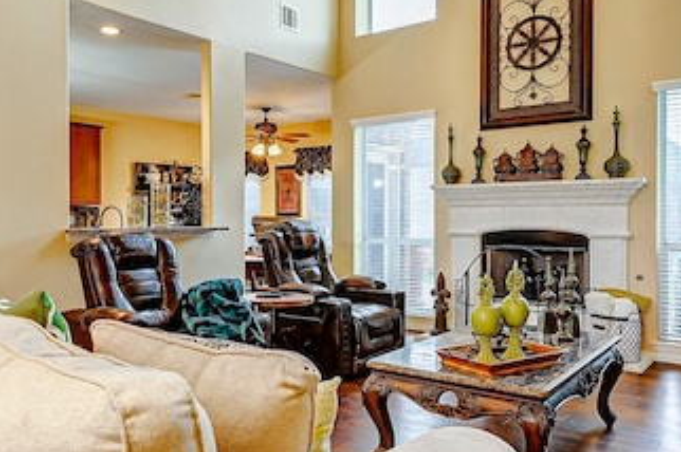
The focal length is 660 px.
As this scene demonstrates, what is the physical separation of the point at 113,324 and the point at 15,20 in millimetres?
3836

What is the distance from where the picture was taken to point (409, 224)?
7149 millimetres

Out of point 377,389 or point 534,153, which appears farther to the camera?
point 534,153

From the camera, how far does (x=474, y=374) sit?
271cm

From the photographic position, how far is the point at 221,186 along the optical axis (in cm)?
572

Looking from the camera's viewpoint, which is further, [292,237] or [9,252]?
[292,237]

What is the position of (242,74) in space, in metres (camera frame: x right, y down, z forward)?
(-0.91, -1.36, 6.05)

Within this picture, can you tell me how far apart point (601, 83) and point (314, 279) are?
2.99 m

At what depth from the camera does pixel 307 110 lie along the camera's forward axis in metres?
9.13

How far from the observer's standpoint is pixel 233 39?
5977 mm

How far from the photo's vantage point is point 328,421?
1191 mm

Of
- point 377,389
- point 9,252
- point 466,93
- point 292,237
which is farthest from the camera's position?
point 466,93

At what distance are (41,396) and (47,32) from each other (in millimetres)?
4408

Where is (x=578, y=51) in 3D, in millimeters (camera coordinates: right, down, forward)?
(2062, -1508, 6015)

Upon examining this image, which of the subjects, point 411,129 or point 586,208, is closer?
point 586,208

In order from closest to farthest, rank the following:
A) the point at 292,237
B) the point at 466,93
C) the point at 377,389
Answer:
the point at 377,389 < the point at 292,237 < the point at 466,93

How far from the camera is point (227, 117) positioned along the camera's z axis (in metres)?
5.83

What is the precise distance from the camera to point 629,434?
11.7 ft

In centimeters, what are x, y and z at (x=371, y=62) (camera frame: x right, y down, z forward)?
(31, -175, 726)

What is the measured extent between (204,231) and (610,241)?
11.3ft

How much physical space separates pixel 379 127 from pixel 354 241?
4.21 ft

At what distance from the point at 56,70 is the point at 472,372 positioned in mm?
3569

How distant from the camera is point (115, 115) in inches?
361
